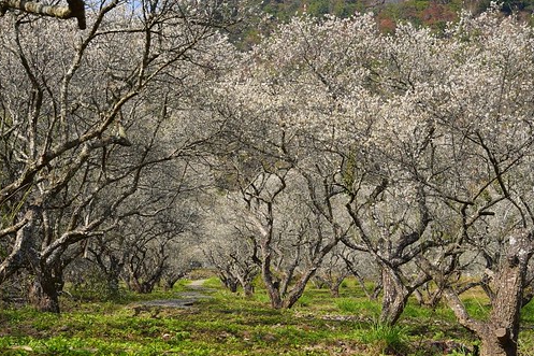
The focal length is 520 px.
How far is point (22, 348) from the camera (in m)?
7.262
